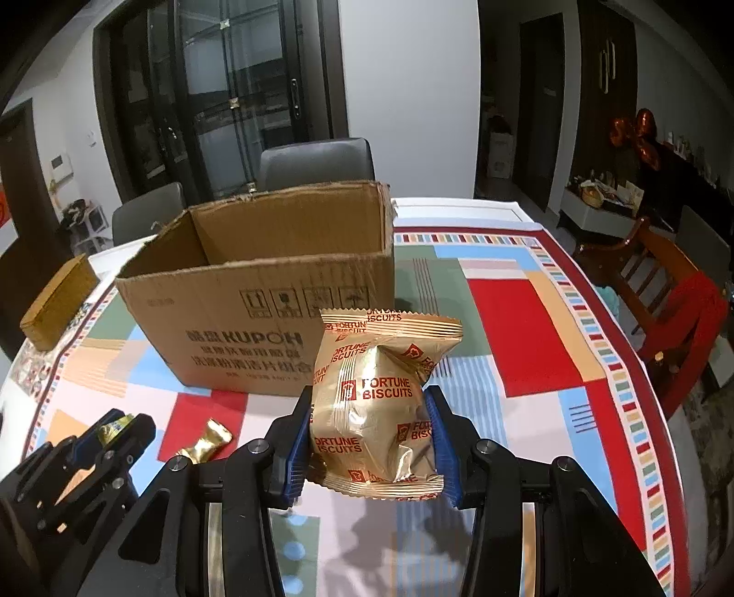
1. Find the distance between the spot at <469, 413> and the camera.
9.3 inches
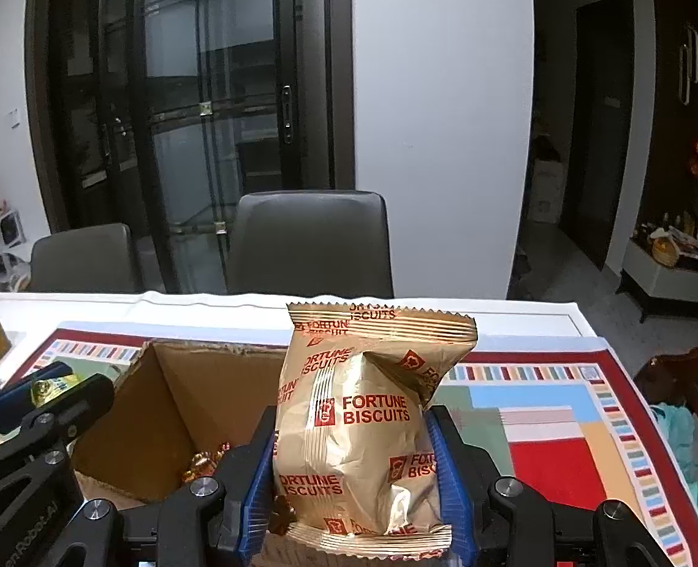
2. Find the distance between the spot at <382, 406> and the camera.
3.6 inches
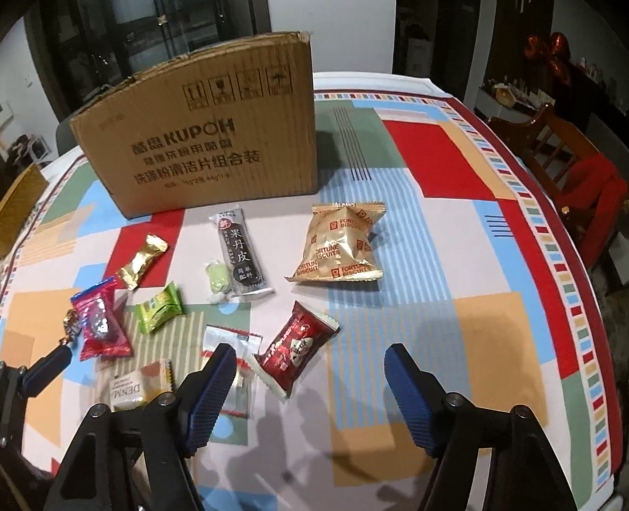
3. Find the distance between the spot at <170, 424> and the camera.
2.2 inches
